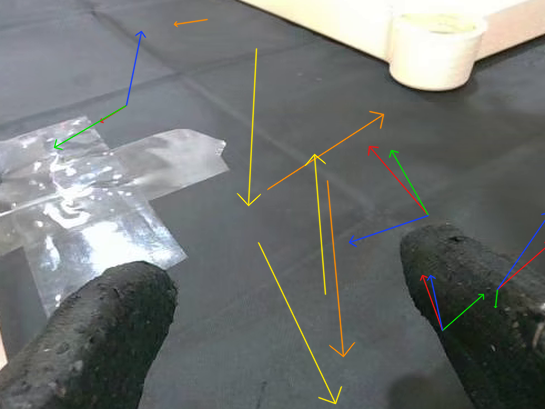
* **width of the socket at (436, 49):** 6 centimetres.
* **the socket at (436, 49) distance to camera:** 28 centimetres.
